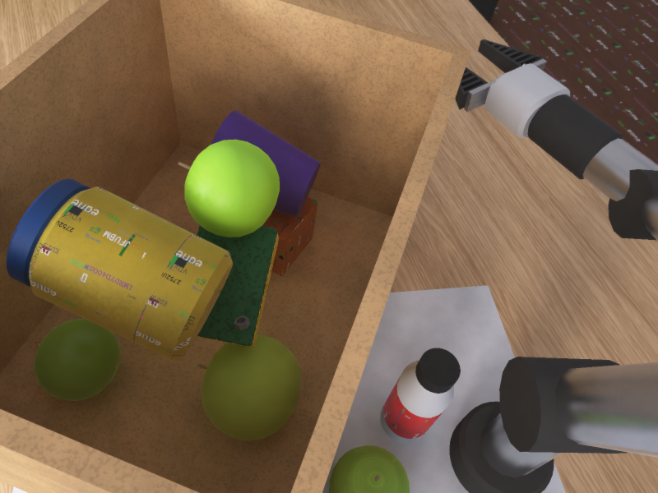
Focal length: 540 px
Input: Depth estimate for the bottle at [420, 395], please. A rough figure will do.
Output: 0.40 meters, roughly.
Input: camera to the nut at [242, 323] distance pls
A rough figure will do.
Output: 0.39 meters or so.
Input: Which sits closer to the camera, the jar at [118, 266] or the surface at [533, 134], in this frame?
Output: The jar at [118, 266] is nearer the lens.
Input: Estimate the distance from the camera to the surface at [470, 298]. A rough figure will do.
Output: Close to 0.57 meters.
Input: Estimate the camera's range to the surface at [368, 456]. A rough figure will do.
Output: Roughly 0.41 meters.
